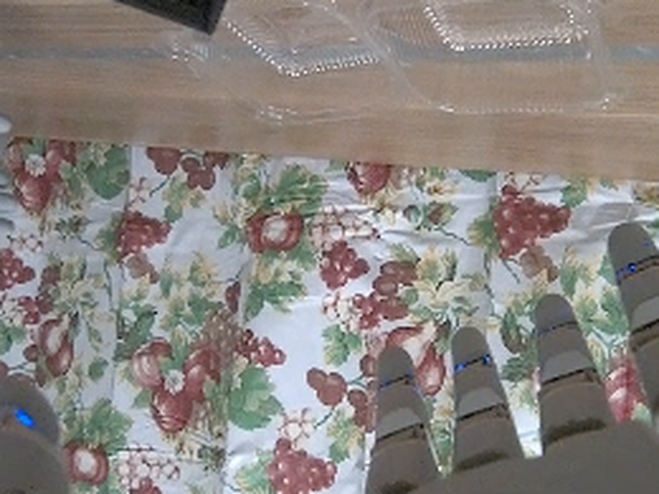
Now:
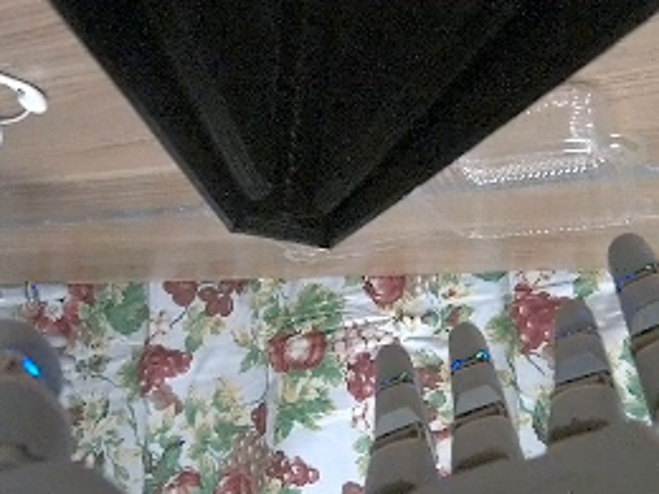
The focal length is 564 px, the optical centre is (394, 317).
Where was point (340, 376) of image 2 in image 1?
[315, 261]
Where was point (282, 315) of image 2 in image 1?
[262, 194]
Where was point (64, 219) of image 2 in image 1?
[30, 55]
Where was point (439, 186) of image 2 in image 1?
[412, 48]
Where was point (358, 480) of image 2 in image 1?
[323, 372]
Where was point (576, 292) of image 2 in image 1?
[564, 201]
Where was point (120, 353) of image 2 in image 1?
[99, 216]
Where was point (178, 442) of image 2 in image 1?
[151, 311]
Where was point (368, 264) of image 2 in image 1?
[354, 148]
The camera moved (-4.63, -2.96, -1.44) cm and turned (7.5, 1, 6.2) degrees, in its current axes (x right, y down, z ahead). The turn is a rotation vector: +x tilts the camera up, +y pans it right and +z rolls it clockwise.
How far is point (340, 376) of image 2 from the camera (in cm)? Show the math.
In image 1: (315, 261)
Lens distortion: small
Corrected for the turn = (315, 261) rotated by (-7.5, -1, -6.2) degrees = (304, 344)
Disparity in x = 304 − 340 = -36 px
Pixels from centre = 304 − 394 = -90 px
Depth = (focal length × move right − pixels from centre × move ahead) ÷ disparity = (564 × (-4.63) − (-90) × (-1.44)) ÷ (-36) = (-2611.32 − 129.6) ÷ (-36) = -2740.92 ÷ (-36) = 76.1 cm
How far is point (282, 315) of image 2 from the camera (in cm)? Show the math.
In image 1: (262, 194)
Lens distortion: small, but non-square pixels can throw off triangulation
Depth ≈ 80.2 cm
